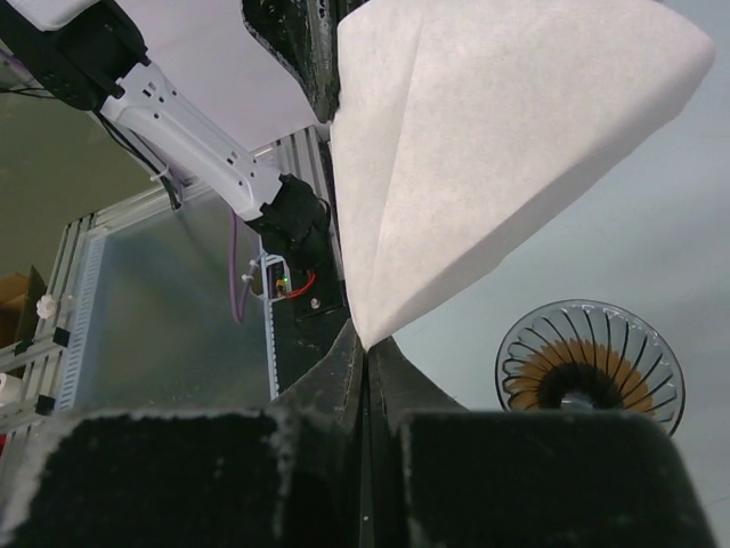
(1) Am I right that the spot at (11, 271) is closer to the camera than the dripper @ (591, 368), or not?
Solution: no
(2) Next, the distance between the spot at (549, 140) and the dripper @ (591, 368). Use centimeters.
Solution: 28.3 centimeters
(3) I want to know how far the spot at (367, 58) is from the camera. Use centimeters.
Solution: 12.4 centimeters
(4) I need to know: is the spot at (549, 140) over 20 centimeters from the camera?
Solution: no
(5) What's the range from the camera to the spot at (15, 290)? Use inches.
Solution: 46.3 inches
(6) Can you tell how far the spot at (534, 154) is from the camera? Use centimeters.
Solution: 9.9 centimeters
